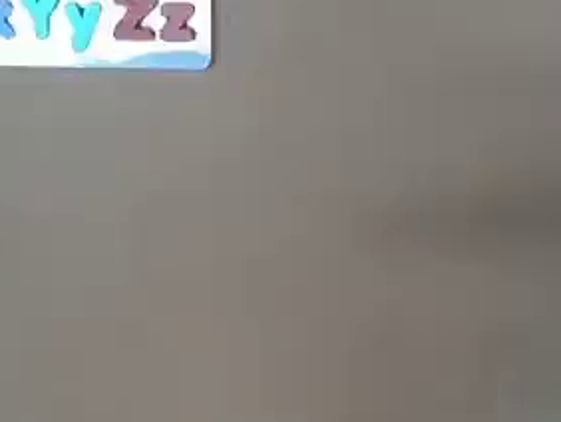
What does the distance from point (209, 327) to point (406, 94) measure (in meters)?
0.22

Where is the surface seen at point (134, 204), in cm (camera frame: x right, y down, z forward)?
(-10.4, -0.5, 55.8)

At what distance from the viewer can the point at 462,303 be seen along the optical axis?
22.17 inches

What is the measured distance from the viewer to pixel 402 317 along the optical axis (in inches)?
22.37

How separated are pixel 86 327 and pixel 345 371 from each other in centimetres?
19.6

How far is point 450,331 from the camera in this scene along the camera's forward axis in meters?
0.57

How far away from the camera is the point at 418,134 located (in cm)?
53.5

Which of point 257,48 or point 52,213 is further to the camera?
point 52,213

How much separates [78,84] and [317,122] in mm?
167

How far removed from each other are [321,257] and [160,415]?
0.581 feet

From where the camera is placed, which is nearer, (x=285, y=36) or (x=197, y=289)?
(x=285, y=36)

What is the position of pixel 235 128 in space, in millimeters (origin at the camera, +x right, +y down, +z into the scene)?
(-31, -58, 541)

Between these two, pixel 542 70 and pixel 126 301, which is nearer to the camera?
pixel 542 70

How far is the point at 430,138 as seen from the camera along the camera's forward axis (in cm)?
53.5

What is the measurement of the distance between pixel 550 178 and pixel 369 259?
0.14m

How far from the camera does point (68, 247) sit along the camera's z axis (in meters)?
0.57

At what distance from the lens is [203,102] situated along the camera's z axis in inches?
21.16

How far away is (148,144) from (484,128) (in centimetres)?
23.5

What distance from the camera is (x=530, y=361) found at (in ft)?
1.88

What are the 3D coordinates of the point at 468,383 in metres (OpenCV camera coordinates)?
(0.142, 0.130, 0.578)

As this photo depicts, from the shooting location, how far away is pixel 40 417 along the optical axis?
0.60 m
